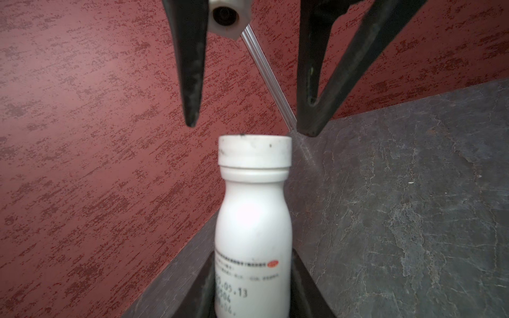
If this photo were flipped upside down, would the white bottle at (253,226) appear below the white cap at (248,151)? Answer: no
If you scatter-plot the objects' pixel coordinates on matplotlib's default y-up axes without inverting them, which of the white bottle at (253,226) or the white cap at (248,151) is plotted lower? Answer: the white cap
